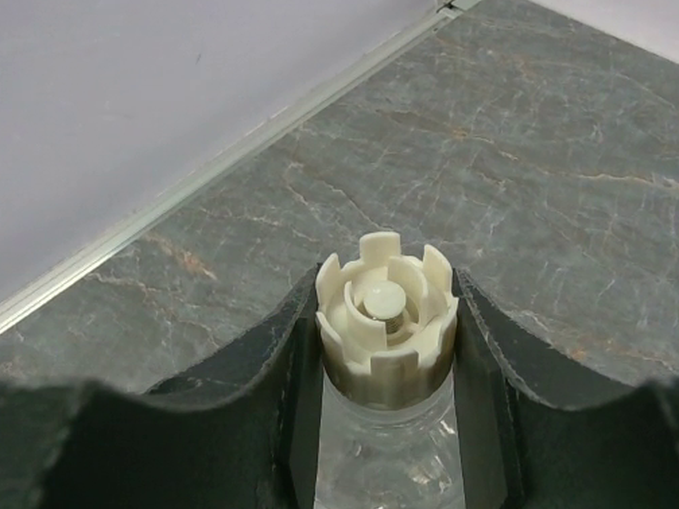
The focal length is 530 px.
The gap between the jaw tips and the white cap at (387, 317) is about 4 centimeters.
